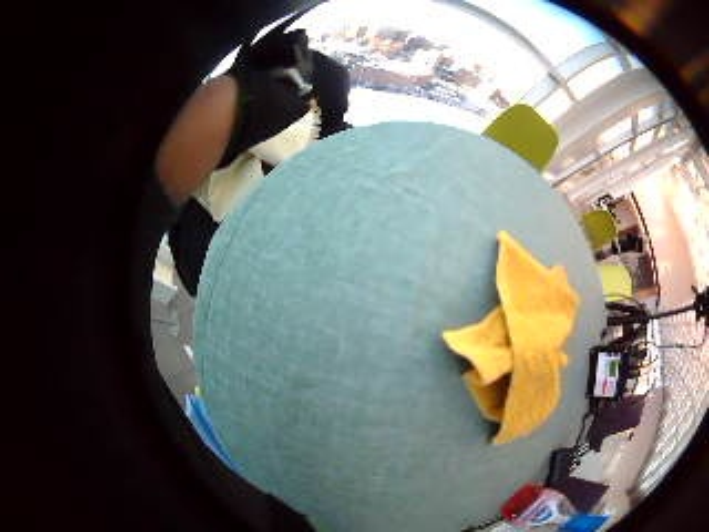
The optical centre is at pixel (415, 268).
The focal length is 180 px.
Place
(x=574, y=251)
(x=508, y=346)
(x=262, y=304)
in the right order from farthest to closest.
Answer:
(x=574, y=251), (x=508, y=346), (x=262, y=304)

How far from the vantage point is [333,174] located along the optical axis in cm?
16.7

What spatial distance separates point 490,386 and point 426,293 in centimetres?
11.6

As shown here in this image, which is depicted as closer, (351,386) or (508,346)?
(351,386)

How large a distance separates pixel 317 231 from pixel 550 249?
347 mm

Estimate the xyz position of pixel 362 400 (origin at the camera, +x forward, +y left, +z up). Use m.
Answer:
(0.111, 0.041, -0.101)

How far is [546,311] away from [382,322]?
221 millimetres

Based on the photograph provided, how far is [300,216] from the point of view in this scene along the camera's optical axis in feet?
0.46

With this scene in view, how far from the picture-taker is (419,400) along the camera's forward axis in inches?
4.92

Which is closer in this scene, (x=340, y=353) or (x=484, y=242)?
(x=340, y=353)

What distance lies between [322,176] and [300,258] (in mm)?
97

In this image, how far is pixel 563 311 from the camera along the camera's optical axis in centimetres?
21.8

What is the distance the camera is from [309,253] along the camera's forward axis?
0.13 metres

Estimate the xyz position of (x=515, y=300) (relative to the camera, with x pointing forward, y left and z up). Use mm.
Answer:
(193, -118, -38)

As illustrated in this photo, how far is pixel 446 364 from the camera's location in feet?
0.47

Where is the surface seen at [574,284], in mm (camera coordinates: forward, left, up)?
(275, -325, -34)

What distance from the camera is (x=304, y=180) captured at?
0.505ft

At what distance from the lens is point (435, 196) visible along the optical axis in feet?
0.65

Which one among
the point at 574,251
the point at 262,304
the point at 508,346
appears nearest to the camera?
the point at 262,304

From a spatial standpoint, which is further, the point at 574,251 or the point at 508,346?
the point at 574,251

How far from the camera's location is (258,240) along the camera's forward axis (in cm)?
12.0

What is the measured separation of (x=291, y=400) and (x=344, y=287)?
0.10 meters

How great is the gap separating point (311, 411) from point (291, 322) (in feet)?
0.23
